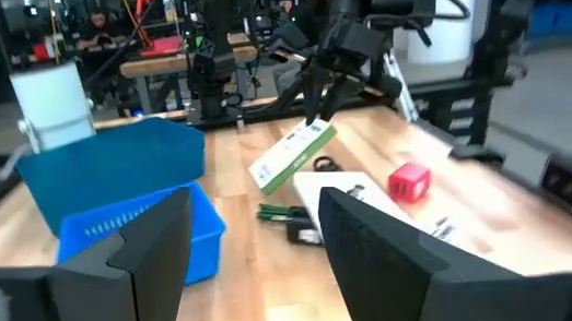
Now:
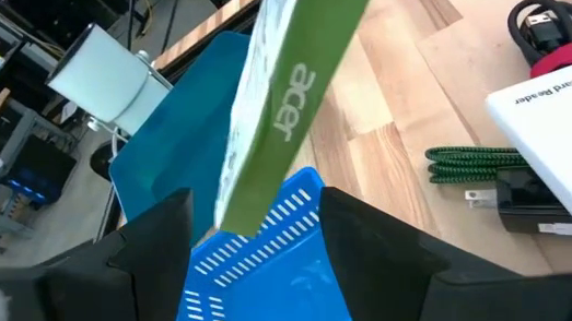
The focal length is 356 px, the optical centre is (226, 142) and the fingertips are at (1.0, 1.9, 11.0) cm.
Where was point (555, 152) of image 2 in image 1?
[313, 197]
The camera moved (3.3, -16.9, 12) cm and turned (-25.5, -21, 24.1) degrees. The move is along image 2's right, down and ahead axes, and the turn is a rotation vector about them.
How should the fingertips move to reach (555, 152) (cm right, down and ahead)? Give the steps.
Match in image 1: (313, 197)
Lens distortion: small
Without the rotation = (313, 197) rotated by (25.5, 21, -24.1) degrees = (464, -52)
Parallax in y = -52 - 152 = -204 px
Pixels from centre = -52 - 142 = -194 px
Depth = (focal length * move down - pixels from centre * move ahead) / parallax = (356 * (-16.9) - (-194) * 12) / (-204) = (-6016.4 - (-2328)) / (-204) = -3688.4 / (-204) = 18.1 cm
Right of the camera ≈ 17.0 cm
Down from the camera ≈ 0.5 cm
From the fingertips = (right, down, depth) - fingertips = (17.0, 0.5, 18.1) - (1.0, 1.9, 11.0) = (16.0, -1.4, 7.1) cm
Would closing now pinch that exact spot? no
